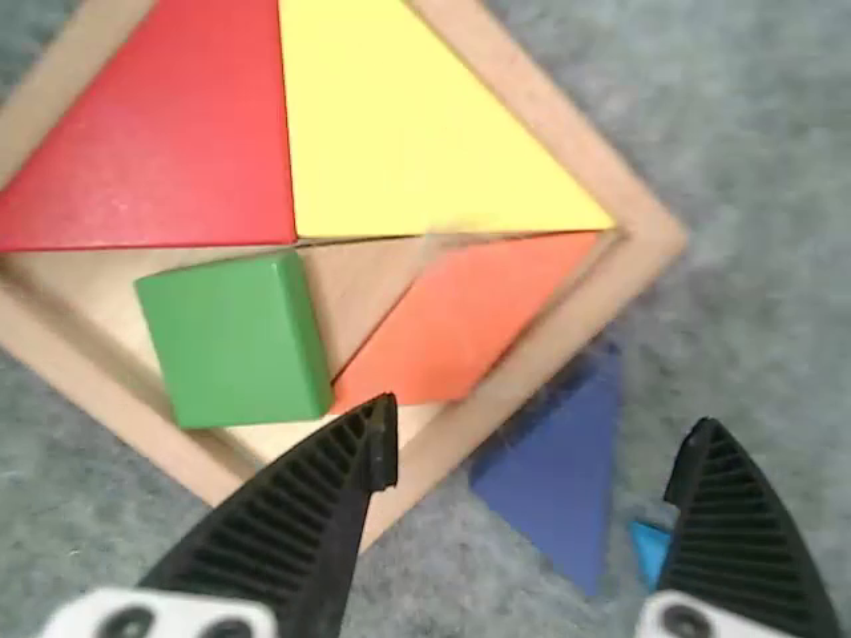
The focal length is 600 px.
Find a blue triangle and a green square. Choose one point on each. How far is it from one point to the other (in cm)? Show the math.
Blue triangle: pixel (545, 477), depth ≈ 14.6 cm
Green square: pixel (232, 324), depth ≈ 13.0 cm
Offset across the image ≈ 8.0 cm
Depth offset = 14.6 - 13.0 = 1.6 cm
Straight-line distance = √(offset across the image² + depth offset²) = √(8.0² + 1.6²) = 8.2 cm
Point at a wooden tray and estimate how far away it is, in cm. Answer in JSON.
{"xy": [69, 313], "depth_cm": 13.5}
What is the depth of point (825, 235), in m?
0.143
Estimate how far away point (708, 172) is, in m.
0.138
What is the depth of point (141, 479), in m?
0.148
